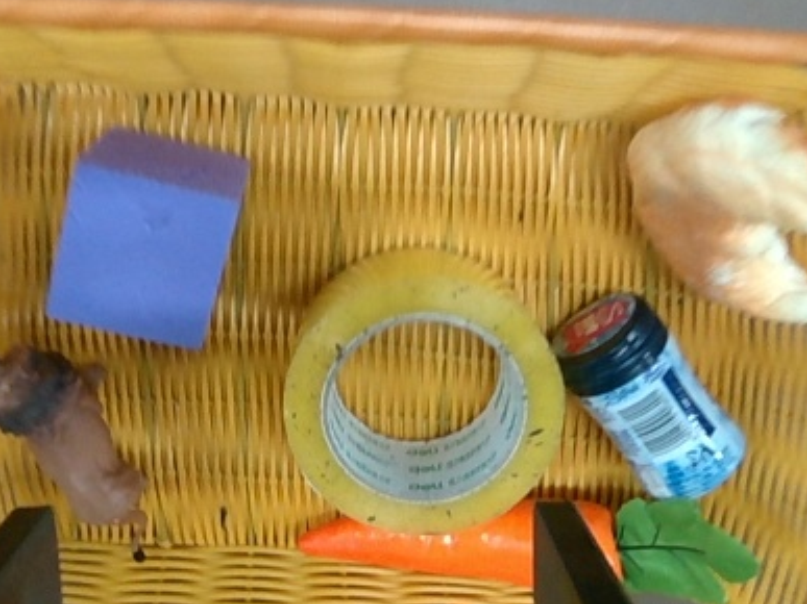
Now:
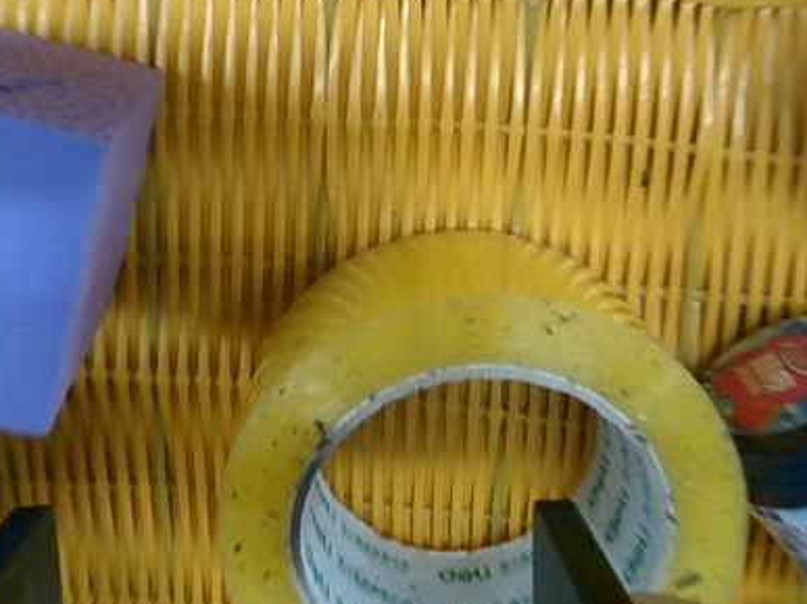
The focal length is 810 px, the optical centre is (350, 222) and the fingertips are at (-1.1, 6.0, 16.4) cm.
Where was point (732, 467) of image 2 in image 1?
[555, 367]
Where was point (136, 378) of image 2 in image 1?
[228, 335]
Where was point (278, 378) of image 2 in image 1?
[316, 322]
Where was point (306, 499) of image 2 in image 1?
[331, 388]
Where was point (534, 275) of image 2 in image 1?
[458, 271]
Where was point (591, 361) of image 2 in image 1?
[477, 311]
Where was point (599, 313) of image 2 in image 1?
[482, 287]
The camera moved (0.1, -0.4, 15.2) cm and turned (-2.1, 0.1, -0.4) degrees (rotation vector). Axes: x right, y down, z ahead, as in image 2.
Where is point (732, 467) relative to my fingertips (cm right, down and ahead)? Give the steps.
In image 1: (555, 367)
Lens distortion: small
Without the rotation = (555, 367) rotated by (2.1, -0.1, 0.4) degrees = (551, 338)
Shift in x = 551 - 732 = -181 px
Pixels from centre = 551 - 350 = 201 px
Depth = (focal length * move right - pixels from centre * move ahead) / shift = (810 * 0.1 - 201 * 15.2) / (-181) = (81 - 3055.2) / (-181) = -2974.2 / (-181) = 16.4 cm
Right of the camera: about 7.9 cm
Down from the camera: about 5.1 cm
From the fingertips = (right, down, depth) - fingertips = (7.9, 5.1, 16.4) - (-1.1, 6.0, 16.4) = (9.0, -0.9, 0.0) cm
Would closing now pinch that exact spot? no
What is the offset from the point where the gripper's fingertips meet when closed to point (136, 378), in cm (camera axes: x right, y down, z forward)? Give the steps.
In image 1: (228, 335)
Lens distortion: small
Without the rotation = (228, 335) rotated by (2.1, -0.1, 0.4) degrees = (226, 304)
Shift in x = 226 - 136 = 90 px
Pixels from centre = 226 - 350 = -124 px
Depth = (focal length * move right - pixels from centre * move ahead) / shift = (810 * 0.1 - (-124) * 15.2) / 90 = (81 - (-1884.8)) / 90 = 1965.8 / 90 = 21.8 cm
Right of the camera = (x - centre x) * depth / focal length = (136 - 350) * 21.8 / 810 = -5.8 cm
Down from the camera = (y - centre y) * depth / focal length = (378 - 222) * 21.8 / 810 = 4.2 cm
From the fingertips = (right, down, depth) - fingertips = (-5.8, 4.2, 21.8) - (-1.1, 6.0, 16.4) = (-4.7, -1.8, 5.4) cm
Would closing now pinch that exact spot? no
